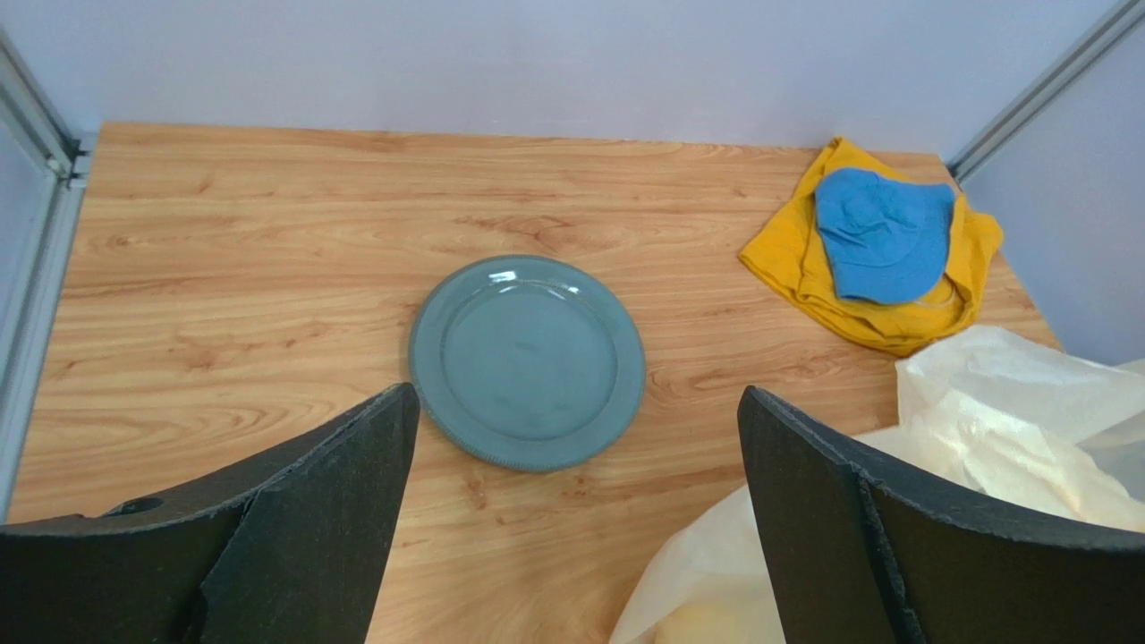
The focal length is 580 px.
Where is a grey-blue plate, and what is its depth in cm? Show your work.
Pixel: (526, 351)
Edge pixels: (410, 363), (644, 363)
Span in the image = 644 - 410 = 234 px
True span: about 21.8 cm
Distance = focal length * true span / span in the image = 580 * 21.8 / 234 = 54.0 cm
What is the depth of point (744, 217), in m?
0.733
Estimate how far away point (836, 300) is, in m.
0.684
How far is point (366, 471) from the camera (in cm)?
11.2
